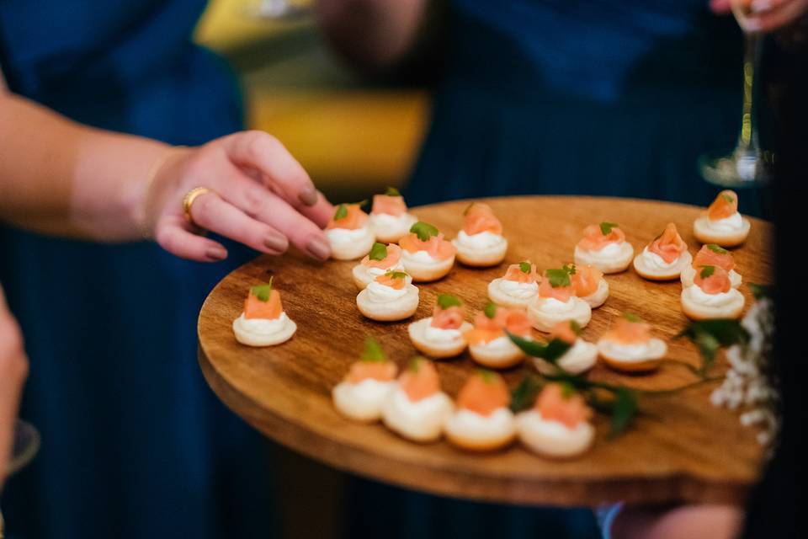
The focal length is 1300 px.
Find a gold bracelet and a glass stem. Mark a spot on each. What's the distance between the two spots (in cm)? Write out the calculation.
Gold bracelet: pixel (151, 185), depth ≈ 87.5 cm
Glass stem: pixel (750, 92), depth ≈ 104.4 cm
Gap in the image plane ≈ 45.8 cm
Depth gap = 104.4 - 87.5 = 16.9 cm
Distance = √(gap in the image plane² + depth gap²) = √(45.8² + 16.9²) = 48.8 cm
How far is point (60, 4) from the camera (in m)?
0.975
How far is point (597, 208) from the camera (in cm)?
91.4
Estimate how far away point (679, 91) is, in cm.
110.2
